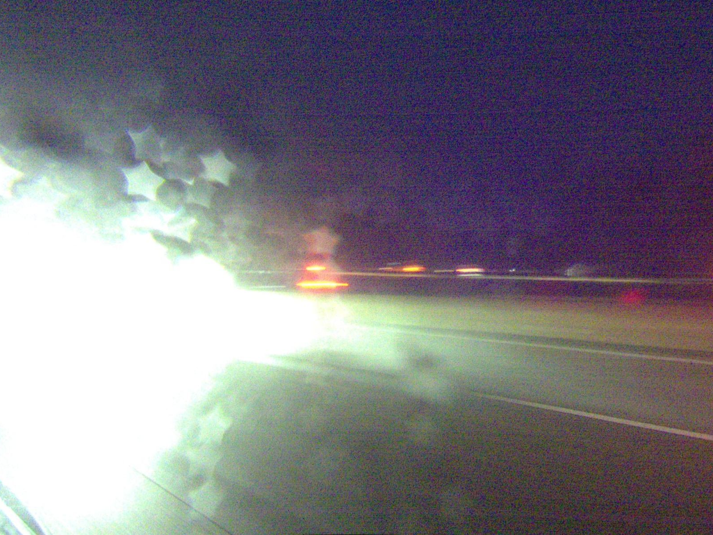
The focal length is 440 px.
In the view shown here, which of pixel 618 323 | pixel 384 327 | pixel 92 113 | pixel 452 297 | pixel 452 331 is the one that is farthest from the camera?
pixel 452 297

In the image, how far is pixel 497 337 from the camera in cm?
1036

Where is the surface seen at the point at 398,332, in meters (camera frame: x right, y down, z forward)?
(1.09, 1.66, 11.65)

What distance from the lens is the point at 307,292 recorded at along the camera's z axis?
734 inches

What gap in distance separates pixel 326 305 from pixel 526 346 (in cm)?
688

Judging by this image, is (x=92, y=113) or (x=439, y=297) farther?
(x=439, y=297)

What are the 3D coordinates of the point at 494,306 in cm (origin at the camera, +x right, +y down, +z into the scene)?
(333, 92, 1072)

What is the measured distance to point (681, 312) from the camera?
328 inches

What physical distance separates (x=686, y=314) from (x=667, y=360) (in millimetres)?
1320

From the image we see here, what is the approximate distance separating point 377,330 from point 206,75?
1110cm

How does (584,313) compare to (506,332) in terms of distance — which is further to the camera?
(506,332)

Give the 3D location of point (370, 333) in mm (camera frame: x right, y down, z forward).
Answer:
(407, 1887, 13165)

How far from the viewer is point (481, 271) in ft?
159

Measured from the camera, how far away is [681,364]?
7.25 meters

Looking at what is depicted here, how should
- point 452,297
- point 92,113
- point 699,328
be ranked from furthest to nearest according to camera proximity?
point 452,297 → point 699,328 → point 92,113

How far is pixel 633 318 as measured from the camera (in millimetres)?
8817

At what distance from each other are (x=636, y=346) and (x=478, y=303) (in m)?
3.43

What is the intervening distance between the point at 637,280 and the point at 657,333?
31054mm

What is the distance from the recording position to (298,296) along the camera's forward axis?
15506mm

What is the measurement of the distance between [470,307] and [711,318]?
4668mm

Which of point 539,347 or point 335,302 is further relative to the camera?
point 335,302

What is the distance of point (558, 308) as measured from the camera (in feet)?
32.1

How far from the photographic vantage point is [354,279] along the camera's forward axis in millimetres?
26218
